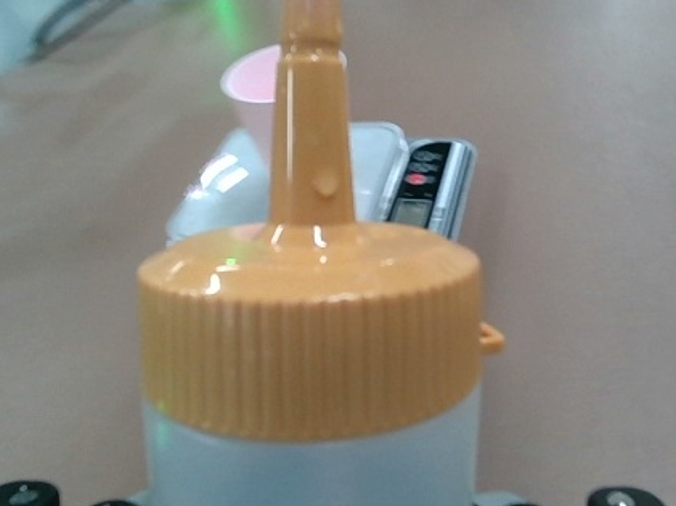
Operator: How far into the scene is pixel (108,392), counting from the camera? [cm] Leave out the unit.
Robot: 39.1
Operator: Tell me how far into the scene pixel (421,102) sits, measured from the camera. [cm] Leave out the unit.
Robot: 56.4
Operator: what is distance of pixel (553,95) to the camera
[cm] Leave out the unit.
Robot: 53.0
Operator: Could you work out the distance between pixel (77,397) and pixel (421,102)? [cm] Leave out the unit.
Robot: 36.9
Operator: How far is pixel (553,95) away from pixel (108,392)? [cm] Leave out the unit.
Robot: 42.1
Operator: For my depth test, please say which of pixel (490,159) and pixel (259,285) is the farther object.
Robot: pixel (490,159)
Operator: does pixel (77,397) exceed 81 cm in distance from the camera
True or false?
Robot: false
